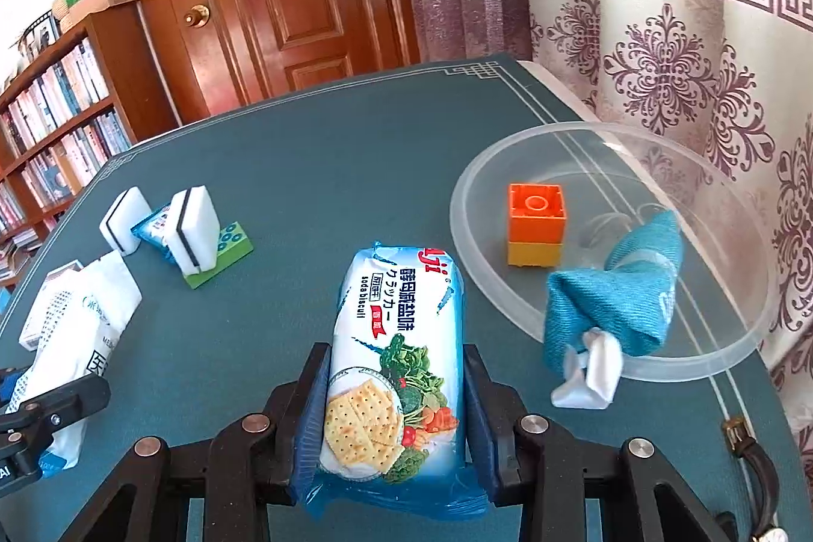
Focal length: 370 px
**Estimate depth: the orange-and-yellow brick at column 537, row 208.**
19.3cm

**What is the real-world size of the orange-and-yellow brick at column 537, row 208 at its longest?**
4.9cm

